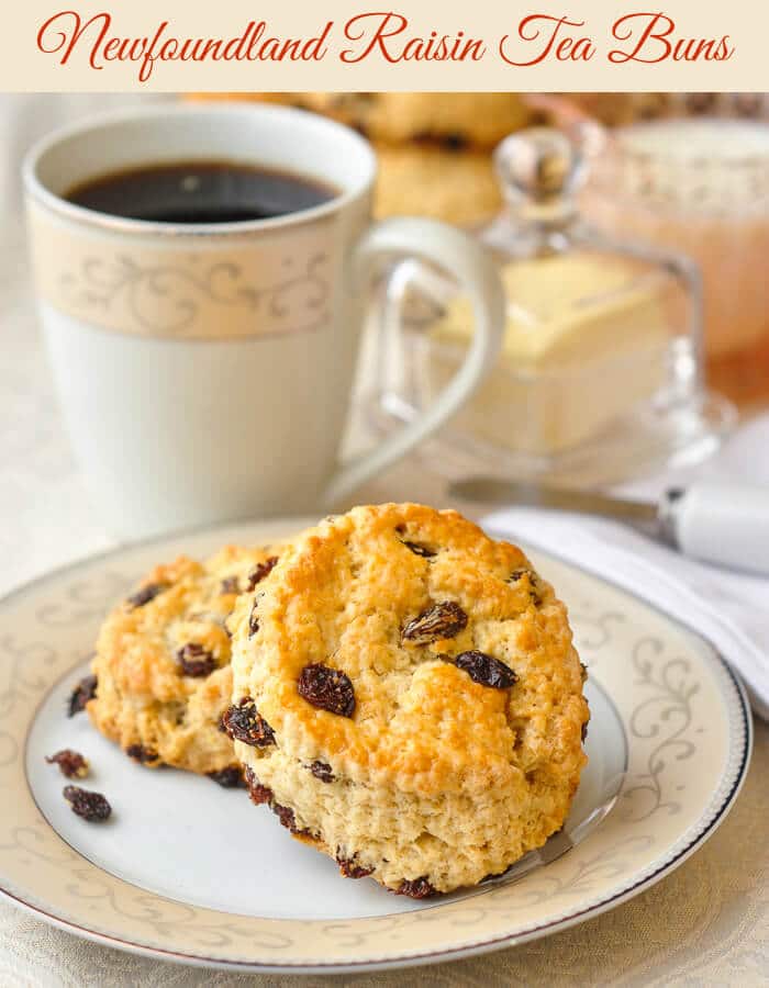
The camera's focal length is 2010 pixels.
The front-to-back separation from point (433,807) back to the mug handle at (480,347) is 12.8 cm.
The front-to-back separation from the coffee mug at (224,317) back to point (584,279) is 7.8 cm.
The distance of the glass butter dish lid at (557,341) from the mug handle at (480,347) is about 4.4 cm.
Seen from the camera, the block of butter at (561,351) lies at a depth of 54.7 cm.
